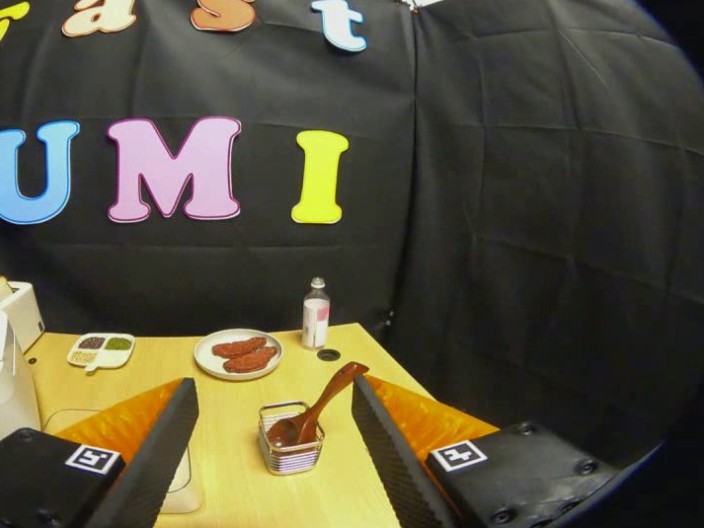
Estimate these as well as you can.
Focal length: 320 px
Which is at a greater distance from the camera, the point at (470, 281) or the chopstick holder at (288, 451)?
The point at (470, 281).

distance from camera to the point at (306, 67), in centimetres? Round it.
78 cm.

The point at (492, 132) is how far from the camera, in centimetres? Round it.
86 cm.

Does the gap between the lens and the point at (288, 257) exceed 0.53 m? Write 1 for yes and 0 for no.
1

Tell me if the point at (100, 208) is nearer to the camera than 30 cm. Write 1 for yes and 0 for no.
0

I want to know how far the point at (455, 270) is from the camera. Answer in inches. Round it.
39 in.

